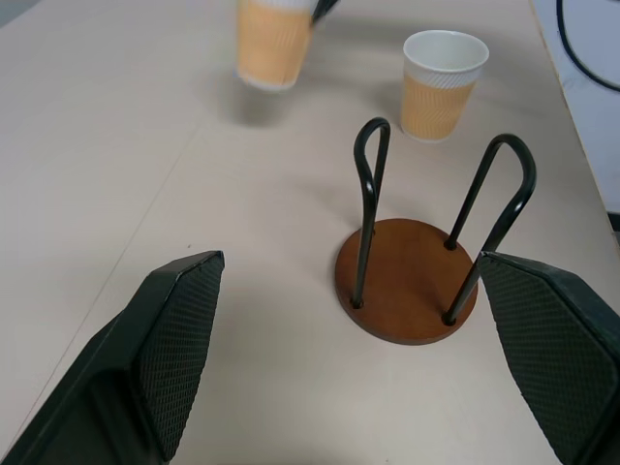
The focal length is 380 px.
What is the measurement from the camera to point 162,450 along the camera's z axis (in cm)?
6.8

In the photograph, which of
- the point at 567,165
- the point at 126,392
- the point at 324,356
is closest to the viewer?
the point at 126,392

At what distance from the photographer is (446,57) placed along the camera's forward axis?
0.36 metres

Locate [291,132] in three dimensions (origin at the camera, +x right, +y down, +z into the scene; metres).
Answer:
(-0.019, -0.105, 0.393)

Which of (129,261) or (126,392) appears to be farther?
(129,261)

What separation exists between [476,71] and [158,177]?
0.30 m

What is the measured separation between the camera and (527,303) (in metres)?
0.08

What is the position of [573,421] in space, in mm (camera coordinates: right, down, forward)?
(46, 33, 66)

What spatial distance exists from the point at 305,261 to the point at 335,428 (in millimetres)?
121

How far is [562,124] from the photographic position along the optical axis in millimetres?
389

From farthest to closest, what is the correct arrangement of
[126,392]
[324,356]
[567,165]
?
[567,165]
[324,356]
[126,392]

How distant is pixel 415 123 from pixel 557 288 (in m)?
0.32

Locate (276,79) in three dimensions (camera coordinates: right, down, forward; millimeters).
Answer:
(-27, -126, 311)

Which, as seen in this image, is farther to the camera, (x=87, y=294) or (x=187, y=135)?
(x=187, y=135)

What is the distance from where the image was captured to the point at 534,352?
7.9 cm

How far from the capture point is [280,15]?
27.5 cm

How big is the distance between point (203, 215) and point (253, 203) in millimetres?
44

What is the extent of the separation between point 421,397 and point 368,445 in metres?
0.04

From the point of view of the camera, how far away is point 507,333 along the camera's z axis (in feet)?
0.30

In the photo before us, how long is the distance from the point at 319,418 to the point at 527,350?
18.1cm

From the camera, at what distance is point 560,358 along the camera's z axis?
70 mm

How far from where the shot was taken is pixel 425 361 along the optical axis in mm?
254

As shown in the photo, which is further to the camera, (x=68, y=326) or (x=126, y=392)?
(x=68, y=326)
